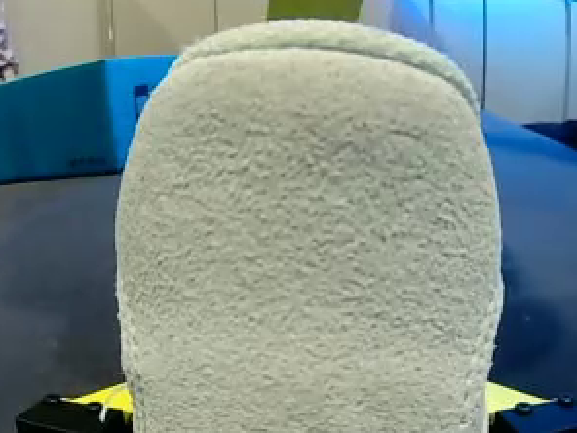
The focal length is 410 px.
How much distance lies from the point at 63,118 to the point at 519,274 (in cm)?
50.7

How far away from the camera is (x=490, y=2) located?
1825 mm

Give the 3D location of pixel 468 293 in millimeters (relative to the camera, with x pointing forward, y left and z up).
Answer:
(48, -23, -10)

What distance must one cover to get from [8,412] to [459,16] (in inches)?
93.58

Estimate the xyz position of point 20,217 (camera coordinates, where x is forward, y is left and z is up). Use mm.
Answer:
(359, 275, 0)

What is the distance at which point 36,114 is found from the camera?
0.449 metres

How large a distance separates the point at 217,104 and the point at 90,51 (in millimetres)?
2931

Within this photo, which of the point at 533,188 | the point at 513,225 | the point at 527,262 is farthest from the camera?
the point at 533,188

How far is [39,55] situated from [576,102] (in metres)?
3.235

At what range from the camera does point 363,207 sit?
0.046 metres

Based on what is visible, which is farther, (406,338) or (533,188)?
(533,188)

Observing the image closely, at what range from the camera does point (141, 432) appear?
54mm

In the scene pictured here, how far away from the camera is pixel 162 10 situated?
236.6 centimetres

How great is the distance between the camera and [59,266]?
0.259 meters

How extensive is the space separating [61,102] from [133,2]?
8.074ft

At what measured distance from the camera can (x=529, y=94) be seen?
1.904 m

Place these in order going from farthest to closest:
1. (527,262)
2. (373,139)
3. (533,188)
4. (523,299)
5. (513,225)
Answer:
(533,188), (513,225), (527,262), (523,299), (373,139)

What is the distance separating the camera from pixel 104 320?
201 millimetres

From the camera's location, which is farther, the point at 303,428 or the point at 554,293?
the point at 554,293

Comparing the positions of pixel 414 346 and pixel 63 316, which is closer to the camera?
pixel 414 346

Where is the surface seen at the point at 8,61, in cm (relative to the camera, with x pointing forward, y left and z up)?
(128.1, 112.0, 61.3)

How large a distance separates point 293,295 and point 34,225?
0.374 metres

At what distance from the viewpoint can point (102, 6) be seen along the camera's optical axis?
2.401 m
